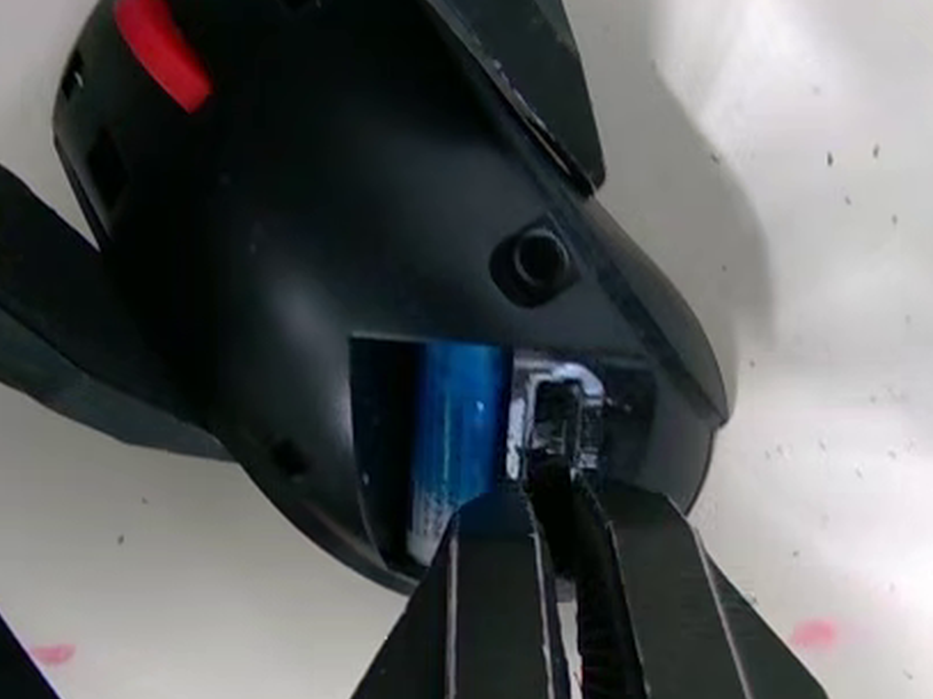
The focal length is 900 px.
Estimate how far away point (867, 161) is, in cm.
11.6
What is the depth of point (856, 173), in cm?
11.7
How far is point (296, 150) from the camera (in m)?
0.100
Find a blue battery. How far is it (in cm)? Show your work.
Pixel: (464, 377)
Opposite edges: (416, 451), (499, 459)
Size in the image = sqrt((499 - 416)**2 + (459 - 451)**2) = 83 px
Real size ~ 1.0 cm
Distance = focal length * real size / size in the image = 900 * 1.0 / 83 = 10.8 cm
